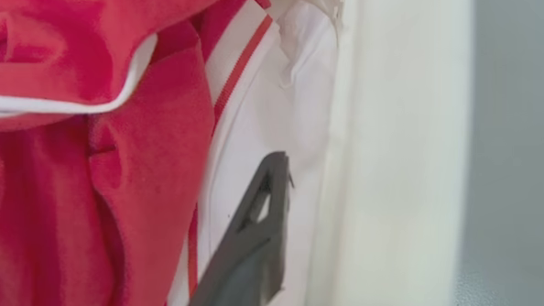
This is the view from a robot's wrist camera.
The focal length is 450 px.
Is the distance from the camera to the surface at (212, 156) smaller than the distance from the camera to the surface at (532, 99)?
yes
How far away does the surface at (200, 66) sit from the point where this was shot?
5.0 inches
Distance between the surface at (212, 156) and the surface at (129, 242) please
1.2 inches
